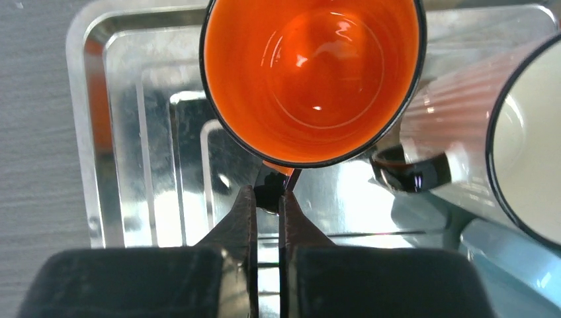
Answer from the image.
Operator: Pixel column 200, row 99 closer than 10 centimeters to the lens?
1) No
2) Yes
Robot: 1
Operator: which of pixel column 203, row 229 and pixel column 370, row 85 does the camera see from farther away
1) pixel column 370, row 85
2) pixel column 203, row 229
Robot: 2
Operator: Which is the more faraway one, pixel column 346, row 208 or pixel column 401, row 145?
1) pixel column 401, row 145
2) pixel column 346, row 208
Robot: 2
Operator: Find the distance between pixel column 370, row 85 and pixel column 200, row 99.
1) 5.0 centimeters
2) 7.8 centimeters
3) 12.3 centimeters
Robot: 3
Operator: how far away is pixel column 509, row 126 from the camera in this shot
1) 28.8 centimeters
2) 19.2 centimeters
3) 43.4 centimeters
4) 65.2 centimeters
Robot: 2
